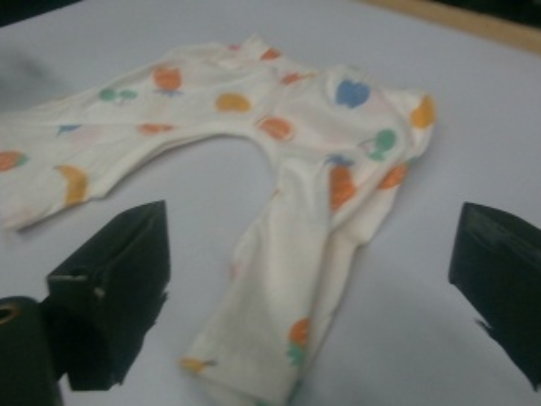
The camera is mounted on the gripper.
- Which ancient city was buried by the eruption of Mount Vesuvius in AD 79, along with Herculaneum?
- Pompeii
- Which is further off, pixel (278,168) or pixel (357,58)?
- Pixel (357,58).
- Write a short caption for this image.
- Fruit-print baby trousers laid out between a robot's gripper fingers.
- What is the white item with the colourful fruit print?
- It looks like a small pair of trousers, probably for a baby.
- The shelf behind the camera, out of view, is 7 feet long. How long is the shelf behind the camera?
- 7 feet
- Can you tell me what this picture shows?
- A pair of small white trousers with a colourful fruit print lies spread out on a pale surface, with dark gripper fingers at the left and right edges.
